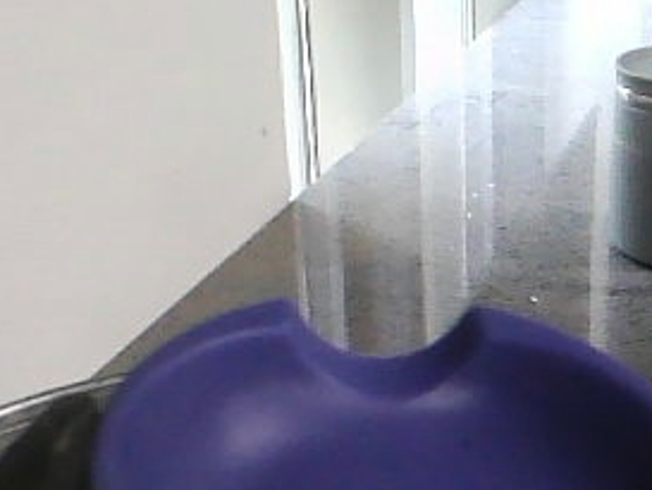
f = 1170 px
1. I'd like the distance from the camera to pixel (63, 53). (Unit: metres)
Somewhere near 0.577 metres.
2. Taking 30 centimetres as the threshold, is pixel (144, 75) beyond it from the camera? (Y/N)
Y
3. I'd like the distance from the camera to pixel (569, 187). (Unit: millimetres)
Close to 835 millimetres.
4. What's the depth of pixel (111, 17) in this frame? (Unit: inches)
About 23.9 inches.
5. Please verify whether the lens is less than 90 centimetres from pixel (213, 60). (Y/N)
Y
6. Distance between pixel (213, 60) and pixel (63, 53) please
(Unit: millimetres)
My estimate is 147 millimetres.
